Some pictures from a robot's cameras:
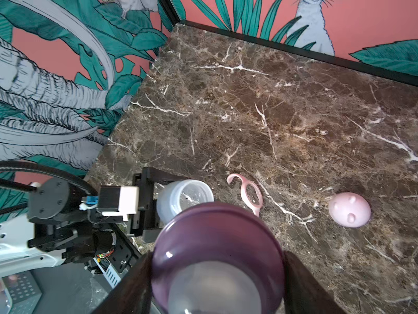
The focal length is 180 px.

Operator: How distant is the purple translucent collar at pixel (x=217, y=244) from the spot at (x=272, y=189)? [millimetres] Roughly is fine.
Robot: Close to 400 mm.
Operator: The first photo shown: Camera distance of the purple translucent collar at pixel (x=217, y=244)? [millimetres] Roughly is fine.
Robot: Close to 72 mm.
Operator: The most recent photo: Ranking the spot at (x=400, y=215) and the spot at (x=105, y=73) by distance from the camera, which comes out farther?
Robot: The more distant is the spot at (x=105, y=73).
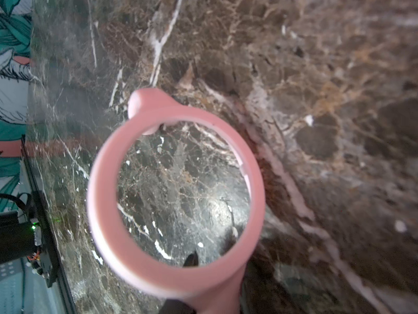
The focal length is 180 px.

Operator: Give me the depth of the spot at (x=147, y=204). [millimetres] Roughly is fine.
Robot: About 148 mm.
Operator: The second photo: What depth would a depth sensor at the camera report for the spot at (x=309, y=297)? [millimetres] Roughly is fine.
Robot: The depth is 74 mm.
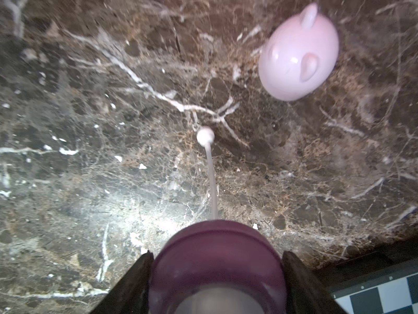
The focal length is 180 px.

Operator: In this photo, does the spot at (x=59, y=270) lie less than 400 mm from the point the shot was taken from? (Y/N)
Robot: Y
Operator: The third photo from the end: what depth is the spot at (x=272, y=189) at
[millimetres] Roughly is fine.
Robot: 437 mm from the camera.
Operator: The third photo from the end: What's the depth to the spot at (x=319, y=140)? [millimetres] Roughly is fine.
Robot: Depth: 425 mm.
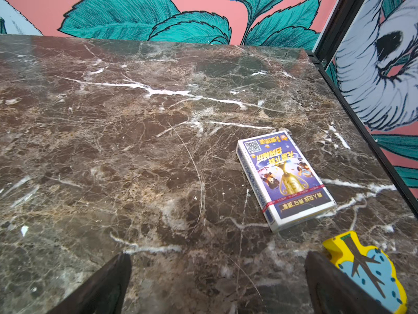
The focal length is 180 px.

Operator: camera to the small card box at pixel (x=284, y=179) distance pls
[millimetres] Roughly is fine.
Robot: Approximately 163 mm.
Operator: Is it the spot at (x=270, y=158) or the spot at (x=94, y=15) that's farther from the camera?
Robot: The spot at (x=94, y=15) lies farther out.
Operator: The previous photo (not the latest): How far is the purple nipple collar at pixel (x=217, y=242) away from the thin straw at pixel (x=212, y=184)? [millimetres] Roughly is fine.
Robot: 133 mm
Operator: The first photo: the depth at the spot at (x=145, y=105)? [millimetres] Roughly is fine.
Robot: I'd say 675 mm.
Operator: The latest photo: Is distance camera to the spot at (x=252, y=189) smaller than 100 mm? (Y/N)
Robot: N
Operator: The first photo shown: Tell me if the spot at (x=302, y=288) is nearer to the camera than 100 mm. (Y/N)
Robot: Y
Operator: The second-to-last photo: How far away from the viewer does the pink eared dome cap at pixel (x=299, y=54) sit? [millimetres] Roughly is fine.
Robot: Around 147 mm.
